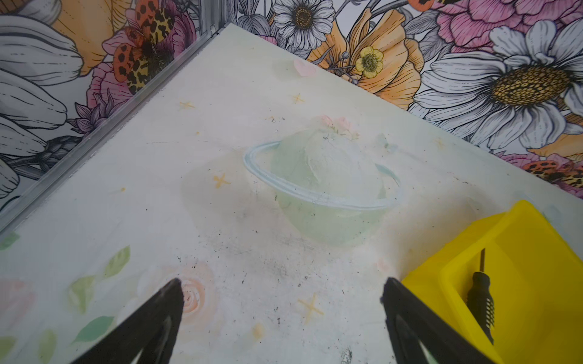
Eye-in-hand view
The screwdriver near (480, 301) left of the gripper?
no
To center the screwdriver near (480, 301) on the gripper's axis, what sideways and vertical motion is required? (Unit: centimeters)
right: 25.1 centimeters, down: 16.5 centimeters
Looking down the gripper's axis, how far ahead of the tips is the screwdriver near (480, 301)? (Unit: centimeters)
10.5 centimeters
